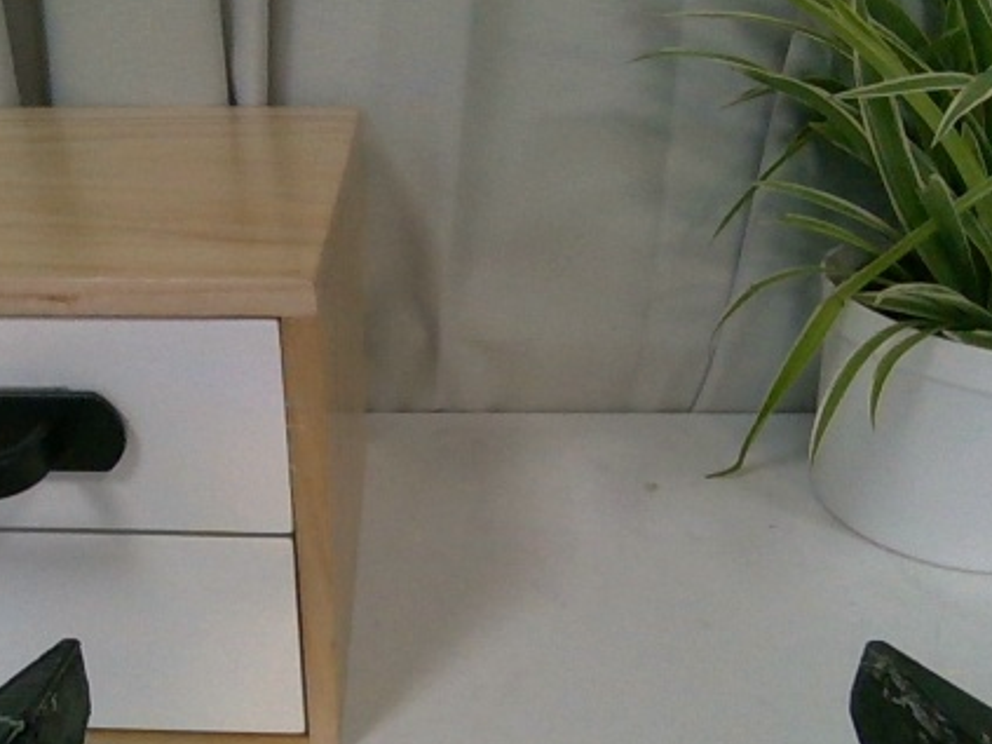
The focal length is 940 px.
Q1. Please say distance from gripper finger tip until the white pot at column 988, row 468. (in millimeters)
A1. ~442 mm

